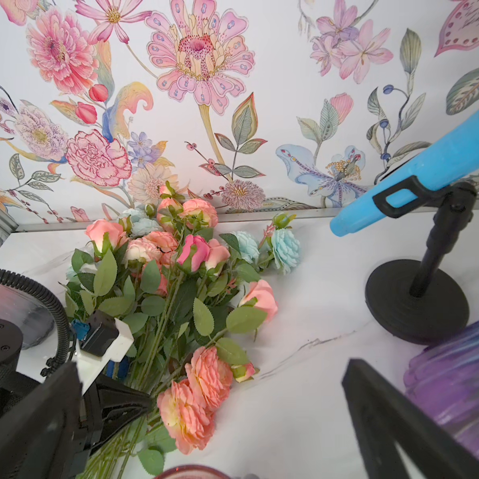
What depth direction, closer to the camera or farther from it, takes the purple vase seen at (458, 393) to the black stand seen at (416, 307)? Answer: farther
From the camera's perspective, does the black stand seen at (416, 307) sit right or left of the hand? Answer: right
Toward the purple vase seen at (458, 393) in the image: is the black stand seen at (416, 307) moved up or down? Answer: down
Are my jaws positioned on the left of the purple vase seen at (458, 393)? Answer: yes
